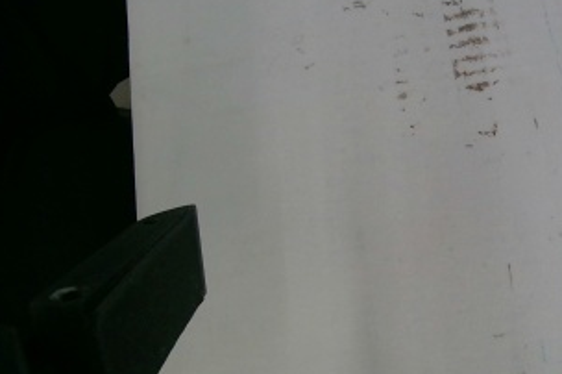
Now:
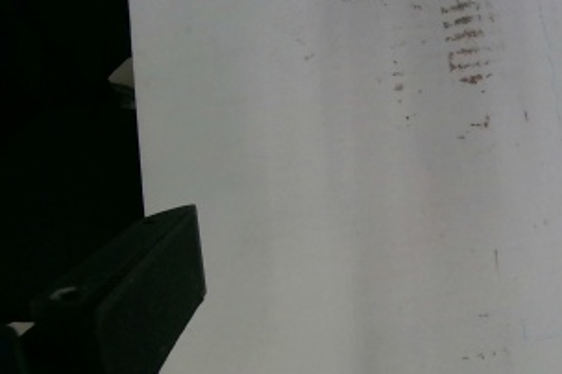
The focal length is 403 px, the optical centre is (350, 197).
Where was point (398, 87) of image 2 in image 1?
[401, 96]
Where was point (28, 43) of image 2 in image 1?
[31, 62]
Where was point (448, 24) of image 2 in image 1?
[451, 32]
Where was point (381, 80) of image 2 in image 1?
[384, 89]
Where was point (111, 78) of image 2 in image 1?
[112, 95]
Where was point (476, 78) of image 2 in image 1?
[482, 85]
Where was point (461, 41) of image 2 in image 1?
[465, 49]
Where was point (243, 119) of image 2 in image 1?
[241, 129]
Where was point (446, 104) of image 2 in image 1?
[452, 112]
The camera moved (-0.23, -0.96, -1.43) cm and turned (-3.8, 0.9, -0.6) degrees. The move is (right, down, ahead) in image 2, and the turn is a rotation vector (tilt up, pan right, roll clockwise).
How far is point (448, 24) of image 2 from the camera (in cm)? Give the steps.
In image 1: (451, 32)
Lens distortion: small
Corrected for the turn = (451, 32) rotated by (3.8, -0.9, 0.6) degrees = (449, 2)
Disparity in y = 2 - 24 = -22 px
Pixels from centre = 2 - 197 = -195 px
Depth = (focal length * move down - pixels from centre * move ahead) / disparity = (403 * (-0.96) - (-195) * (-1.43)) / (-22) = (-386.88 - 278.85) / (-22) = -665.73 / (-22) = 30.3 cm
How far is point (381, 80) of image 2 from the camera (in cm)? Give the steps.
In image 1: (384, 89)
Lens distortion: small
Corrected for the turn = (384, 89) rotated by (3.8, -0.9, 0.6) degrees = (380, 60)
Disparity in y = 60 - 80 = -20 px
Pixels from centre = 60 - 197 = -137 px
Depth = (focal length * move down - pixels from centre * move ahead) / disparity = (403 * (-0.96) - (-137) * (-1.43)) / (-20) = (-386.88 - 195.91) / (-20) = -582.79 / (-20) = 29.1 cm
